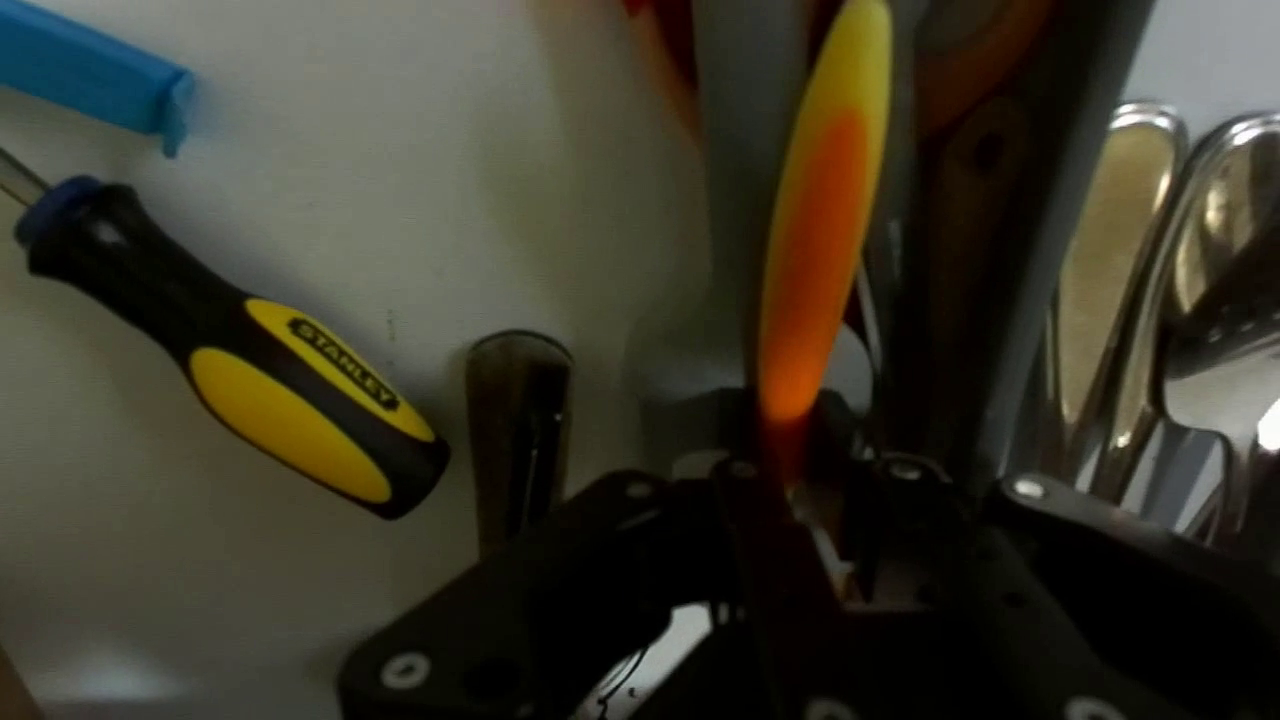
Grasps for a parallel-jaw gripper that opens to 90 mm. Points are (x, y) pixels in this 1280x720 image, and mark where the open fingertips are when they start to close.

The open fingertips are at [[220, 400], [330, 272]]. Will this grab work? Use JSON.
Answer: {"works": true}

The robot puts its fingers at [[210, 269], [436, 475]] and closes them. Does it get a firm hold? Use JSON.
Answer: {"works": false, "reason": "finger_hits_object"}

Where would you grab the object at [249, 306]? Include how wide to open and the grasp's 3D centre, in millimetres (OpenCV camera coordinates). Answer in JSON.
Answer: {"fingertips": [[182, 385], [482, 377]], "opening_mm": 70, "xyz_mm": [-73, 4, 173]}

